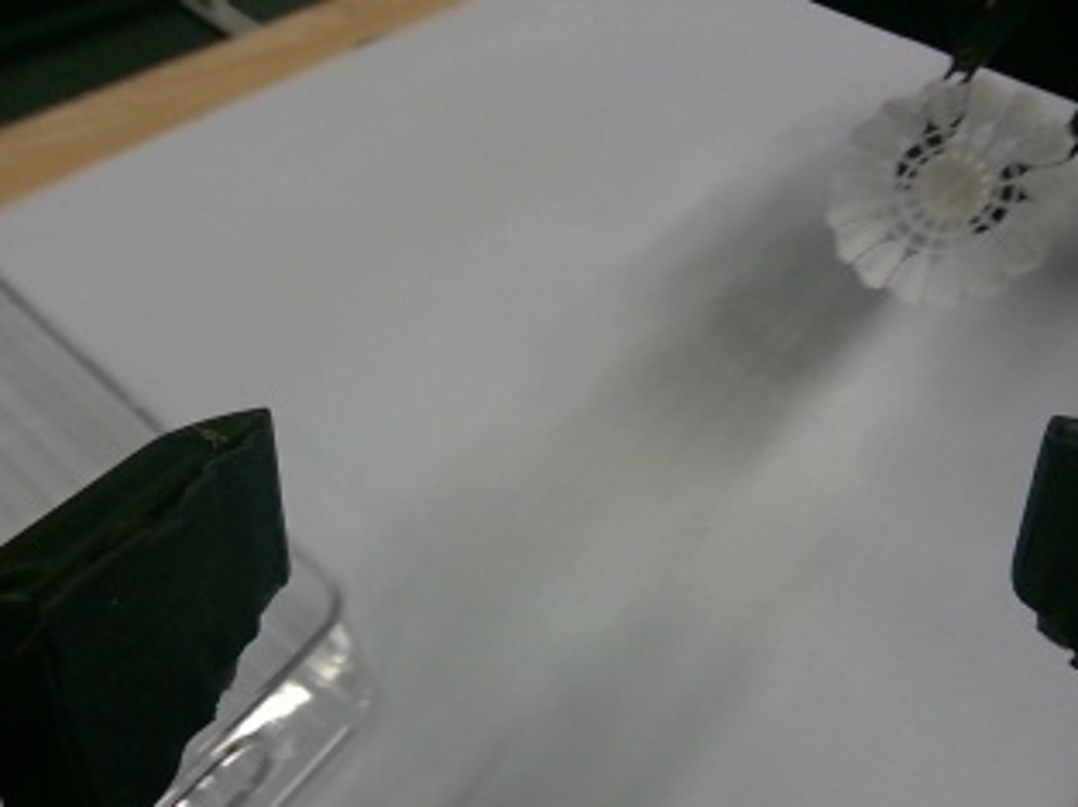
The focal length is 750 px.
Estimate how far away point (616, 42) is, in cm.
48.9
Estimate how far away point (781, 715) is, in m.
0.241
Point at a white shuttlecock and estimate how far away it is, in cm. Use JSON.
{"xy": [952, 197], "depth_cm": 22.3}
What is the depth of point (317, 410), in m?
0.296
